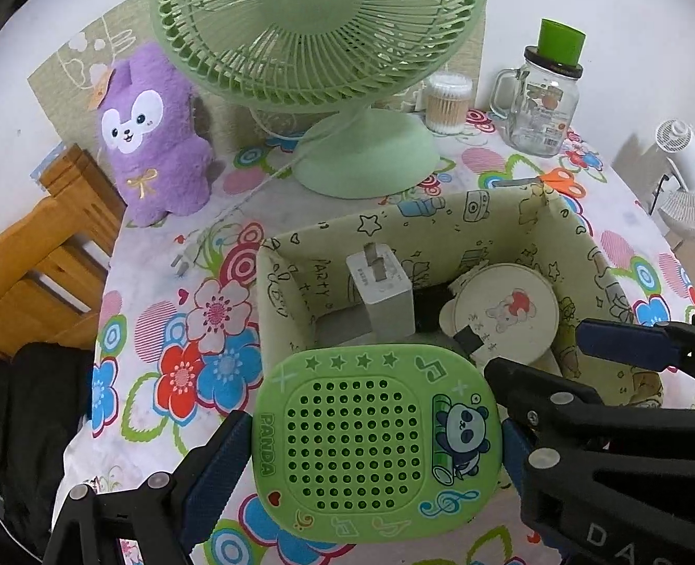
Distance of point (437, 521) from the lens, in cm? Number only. 8.2
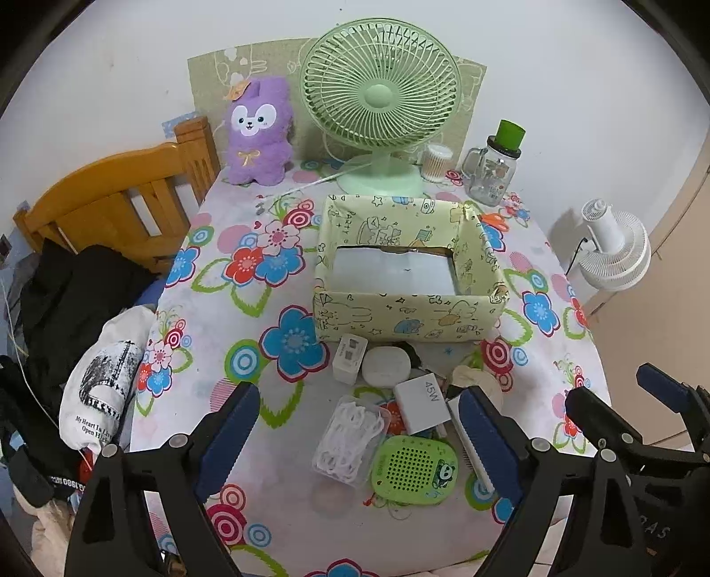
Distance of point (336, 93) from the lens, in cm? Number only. 26.8
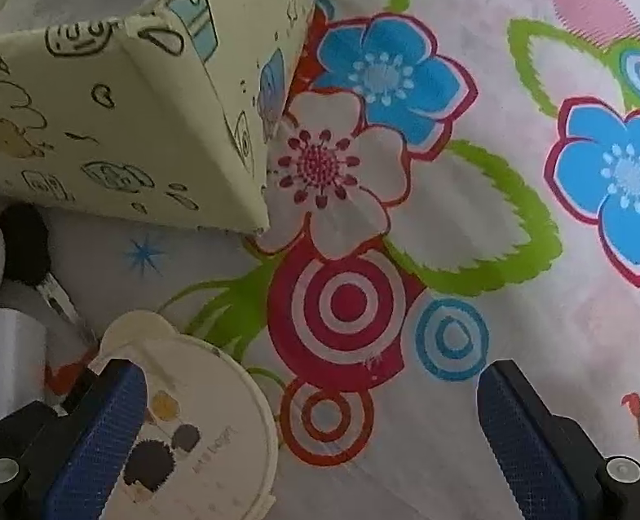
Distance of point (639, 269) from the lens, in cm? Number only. 16.3
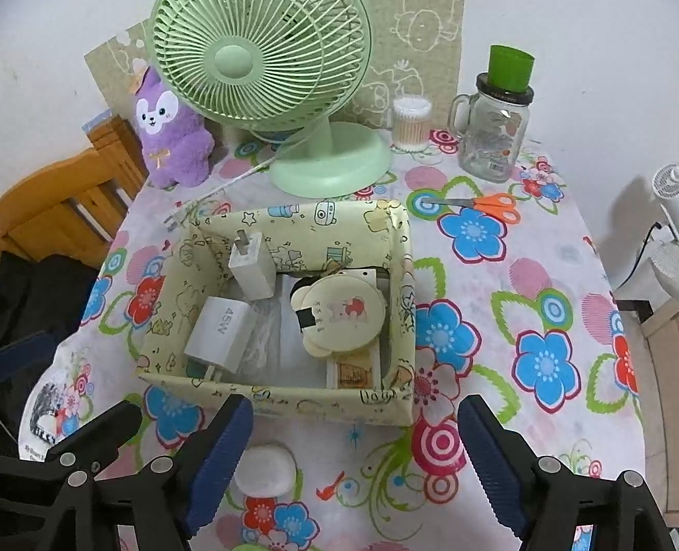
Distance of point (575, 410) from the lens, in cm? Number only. 22.2
